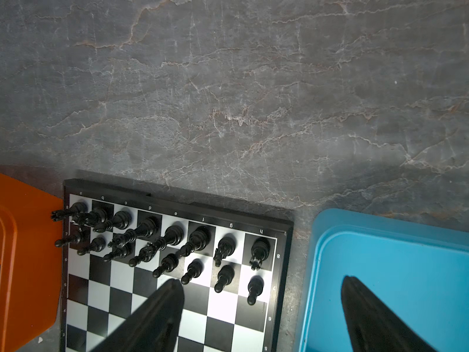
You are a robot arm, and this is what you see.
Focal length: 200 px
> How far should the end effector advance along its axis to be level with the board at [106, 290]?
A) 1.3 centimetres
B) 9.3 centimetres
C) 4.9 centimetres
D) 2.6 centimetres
B
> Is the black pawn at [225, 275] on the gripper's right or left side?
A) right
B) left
B
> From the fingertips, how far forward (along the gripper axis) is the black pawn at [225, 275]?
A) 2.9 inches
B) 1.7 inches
A
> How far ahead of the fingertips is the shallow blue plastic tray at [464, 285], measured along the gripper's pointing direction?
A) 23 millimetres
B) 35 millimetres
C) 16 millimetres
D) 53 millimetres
D
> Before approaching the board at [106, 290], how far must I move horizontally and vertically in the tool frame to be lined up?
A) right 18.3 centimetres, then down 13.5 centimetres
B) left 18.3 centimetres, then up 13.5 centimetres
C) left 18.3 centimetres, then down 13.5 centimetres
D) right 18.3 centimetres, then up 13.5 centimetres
C
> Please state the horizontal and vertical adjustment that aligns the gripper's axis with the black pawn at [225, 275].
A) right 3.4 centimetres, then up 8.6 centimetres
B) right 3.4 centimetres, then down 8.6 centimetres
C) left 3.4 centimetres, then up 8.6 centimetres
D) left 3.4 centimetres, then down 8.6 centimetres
D
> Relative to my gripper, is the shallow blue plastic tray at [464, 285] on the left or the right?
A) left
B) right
B
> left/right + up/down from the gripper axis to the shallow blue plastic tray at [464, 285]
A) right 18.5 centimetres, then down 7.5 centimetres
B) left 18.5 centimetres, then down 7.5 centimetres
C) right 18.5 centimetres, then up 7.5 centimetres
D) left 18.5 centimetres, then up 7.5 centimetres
A
